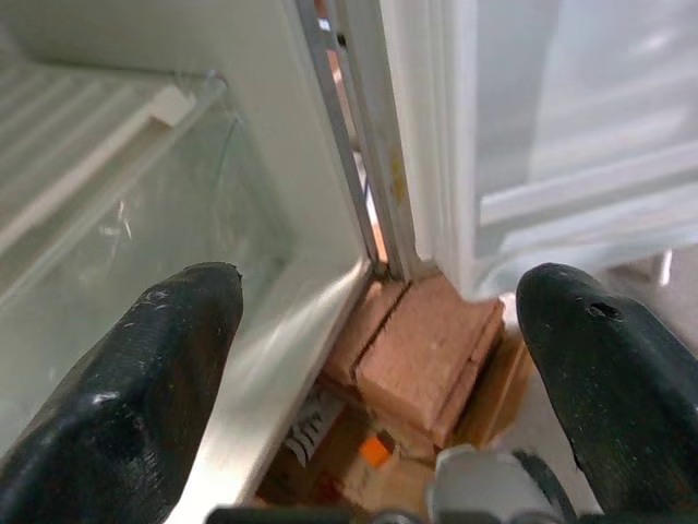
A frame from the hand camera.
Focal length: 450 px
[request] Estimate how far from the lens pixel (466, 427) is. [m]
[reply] 0.569
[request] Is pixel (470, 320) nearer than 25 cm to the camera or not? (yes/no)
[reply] no
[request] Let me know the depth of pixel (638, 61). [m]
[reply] 0.330
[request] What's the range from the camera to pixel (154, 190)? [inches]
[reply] 13.0
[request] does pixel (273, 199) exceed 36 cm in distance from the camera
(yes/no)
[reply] yes
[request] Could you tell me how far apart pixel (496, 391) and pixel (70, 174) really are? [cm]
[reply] 52.8
